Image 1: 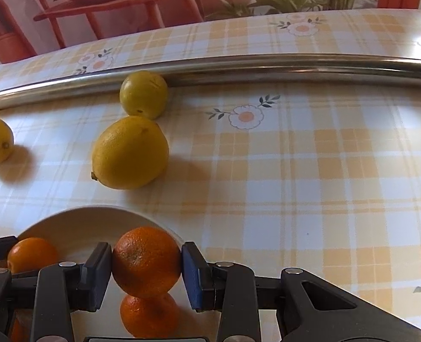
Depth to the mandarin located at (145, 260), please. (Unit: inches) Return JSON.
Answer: {"result_in": 5}
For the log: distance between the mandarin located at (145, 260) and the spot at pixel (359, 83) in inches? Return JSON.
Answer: {"result_in": 10}
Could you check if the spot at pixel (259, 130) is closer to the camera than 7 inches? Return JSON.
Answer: {"result": false}
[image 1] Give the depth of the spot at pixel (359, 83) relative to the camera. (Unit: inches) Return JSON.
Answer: {"result_in": 11}
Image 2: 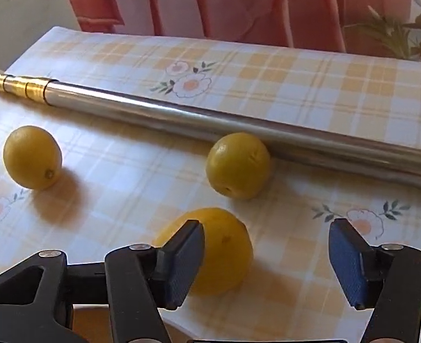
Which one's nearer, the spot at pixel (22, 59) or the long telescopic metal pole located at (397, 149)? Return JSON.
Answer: {"result": "long telescopic metal pole located at (397, 149)"}
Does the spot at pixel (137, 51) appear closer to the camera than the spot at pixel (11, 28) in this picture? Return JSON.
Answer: {"result": true}
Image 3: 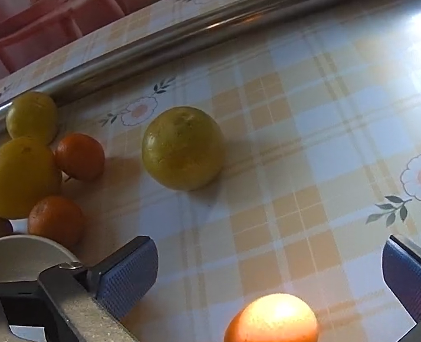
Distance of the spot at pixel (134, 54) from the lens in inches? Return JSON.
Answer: {"result_in": 14}
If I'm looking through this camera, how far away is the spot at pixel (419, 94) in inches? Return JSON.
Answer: {"result_in": 9}
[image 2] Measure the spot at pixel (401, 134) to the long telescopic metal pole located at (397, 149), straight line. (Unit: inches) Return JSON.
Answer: {"result_in": 2}
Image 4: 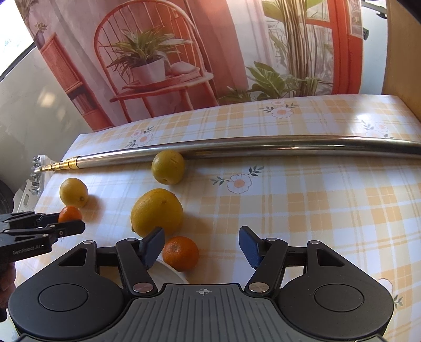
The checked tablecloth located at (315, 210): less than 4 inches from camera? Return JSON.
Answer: {"result": false}
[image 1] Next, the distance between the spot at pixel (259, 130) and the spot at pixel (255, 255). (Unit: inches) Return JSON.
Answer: {"result_in": 4}
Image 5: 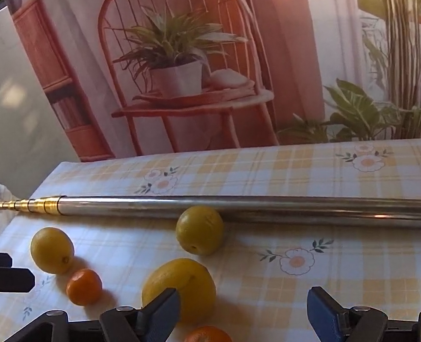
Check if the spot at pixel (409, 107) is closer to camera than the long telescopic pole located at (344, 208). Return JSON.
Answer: {"result": false}
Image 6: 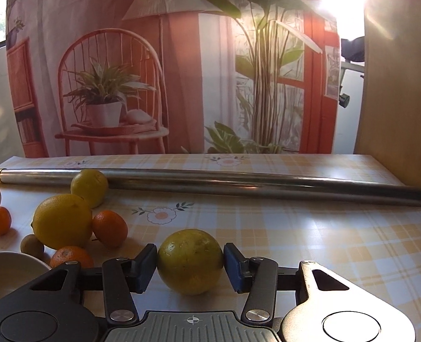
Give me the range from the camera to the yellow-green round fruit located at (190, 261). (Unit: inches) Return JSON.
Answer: {"result_in": 5}
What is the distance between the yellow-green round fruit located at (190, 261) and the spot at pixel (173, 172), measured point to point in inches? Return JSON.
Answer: {"result_in": 6}
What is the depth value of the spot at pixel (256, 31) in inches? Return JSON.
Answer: {"result_in": 21}
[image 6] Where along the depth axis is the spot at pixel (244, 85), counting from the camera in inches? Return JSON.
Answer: {"result_in": 24}
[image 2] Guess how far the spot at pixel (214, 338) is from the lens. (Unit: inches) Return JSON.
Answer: {"result_in": 10}
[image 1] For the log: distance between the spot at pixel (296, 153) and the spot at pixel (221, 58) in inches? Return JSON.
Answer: {"result_in": 5}
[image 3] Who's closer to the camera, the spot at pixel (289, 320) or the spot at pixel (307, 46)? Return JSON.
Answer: {"result": "spot at pixel (289, 320)"}
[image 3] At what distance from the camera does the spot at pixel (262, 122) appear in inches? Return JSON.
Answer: {"result_in": 11}
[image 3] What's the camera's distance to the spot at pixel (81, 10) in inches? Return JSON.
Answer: {"result_in": 30}
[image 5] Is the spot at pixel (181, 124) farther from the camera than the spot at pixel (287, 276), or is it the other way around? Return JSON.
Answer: {"result": "spot at pixel (181, 124)"}
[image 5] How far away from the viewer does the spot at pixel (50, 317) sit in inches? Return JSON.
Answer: {"result_in": 3}
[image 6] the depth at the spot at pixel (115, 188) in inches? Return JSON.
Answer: {"result_in": 11}
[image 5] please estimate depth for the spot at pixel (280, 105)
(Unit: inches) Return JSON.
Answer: {"result_in": 28}
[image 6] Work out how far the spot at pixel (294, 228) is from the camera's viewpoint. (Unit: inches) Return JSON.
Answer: {"result_in": 9}
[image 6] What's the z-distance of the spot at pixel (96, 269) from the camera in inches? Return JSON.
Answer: {"result_in": 3}
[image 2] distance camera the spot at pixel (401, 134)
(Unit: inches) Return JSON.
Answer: {"result_in": 12}
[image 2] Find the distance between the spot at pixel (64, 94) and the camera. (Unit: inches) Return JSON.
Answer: {"result_in": 17}
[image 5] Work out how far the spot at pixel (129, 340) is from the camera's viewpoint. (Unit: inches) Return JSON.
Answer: {"result_in": 3}
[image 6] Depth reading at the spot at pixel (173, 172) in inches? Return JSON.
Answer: {"result_in": 11}
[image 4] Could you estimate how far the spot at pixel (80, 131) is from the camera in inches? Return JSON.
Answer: {"result_in": 44}
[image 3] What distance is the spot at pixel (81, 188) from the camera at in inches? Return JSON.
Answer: {"result_in": 12}
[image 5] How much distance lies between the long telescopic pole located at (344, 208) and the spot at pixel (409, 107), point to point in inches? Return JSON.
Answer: {"result_in": 17}
